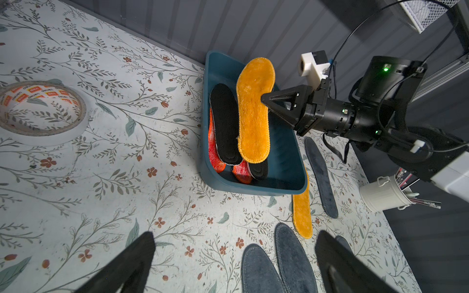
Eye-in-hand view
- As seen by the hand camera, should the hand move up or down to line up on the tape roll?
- Up.
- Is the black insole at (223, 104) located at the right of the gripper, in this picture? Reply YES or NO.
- NO.
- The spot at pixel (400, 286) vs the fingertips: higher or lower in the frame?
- Lower.
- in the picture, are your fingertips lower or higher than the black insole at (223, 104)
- Lower.
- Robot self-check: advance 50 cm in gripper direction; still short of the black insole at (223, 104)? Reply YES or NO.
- NO.
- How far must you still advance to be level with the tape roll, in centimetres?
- Around 17.8 cm.
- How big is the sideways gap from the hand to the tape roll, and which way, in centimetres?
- 28.3 cm to the left.
